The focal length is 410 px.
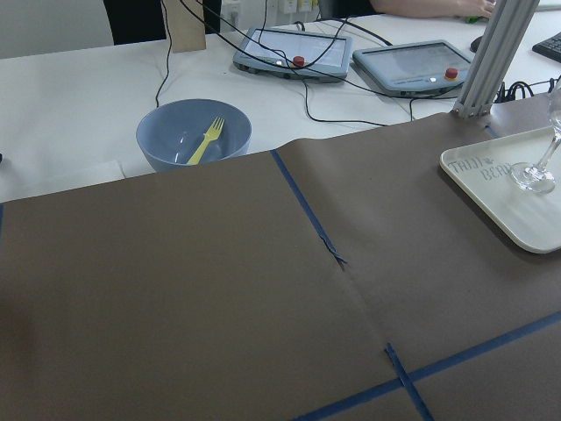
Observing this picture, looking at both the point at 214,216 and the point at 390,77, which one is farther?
the point at 390,77

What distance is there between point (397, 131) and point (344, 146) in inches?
4.34

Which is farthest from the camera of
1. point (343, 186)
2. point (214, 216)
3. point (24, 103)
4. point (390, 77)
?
point (390, 77)

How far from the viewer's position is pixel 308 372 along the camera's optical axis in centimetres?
41.8

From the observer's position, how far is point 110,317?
448 mm

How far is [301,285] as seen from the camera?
489 millimetres

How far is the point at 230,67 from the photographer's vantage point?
1.05 metres

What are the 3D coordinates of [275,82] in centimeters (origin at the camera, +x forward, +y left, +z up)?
(100.4, 1.3, 32.0)

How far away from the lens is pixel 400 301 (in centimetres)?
48.2

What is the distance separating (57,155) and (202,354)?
0.56 m

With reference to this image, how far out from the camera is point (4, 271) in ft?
1.57

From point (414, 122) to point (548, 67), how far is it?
692 mm

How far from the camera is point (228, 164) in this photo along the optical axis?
0.63 meters

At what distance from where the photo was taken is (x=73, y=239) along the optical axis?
20.38 inches

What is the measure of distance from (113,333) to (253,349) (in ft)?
0.49

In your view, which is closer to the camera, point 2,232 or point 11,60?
point 2,232

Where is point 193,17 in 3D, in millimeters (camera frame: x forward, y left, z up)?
(1036, 223, 498)

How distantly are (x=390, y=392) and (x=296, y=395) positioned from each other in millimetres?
95

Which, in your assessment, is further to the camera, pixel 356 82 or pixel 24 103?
pixel 356 82

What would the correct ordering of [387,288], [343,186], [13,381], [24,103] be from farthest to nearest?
[24,103] → [343,186] → [387,288] → [13,381]

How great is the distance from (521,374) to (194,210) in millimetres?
433

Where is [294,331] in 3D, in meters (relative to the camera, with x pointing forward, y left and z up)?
(0.449, -0.014, -0.130)

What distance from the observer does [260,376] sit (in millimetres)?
413
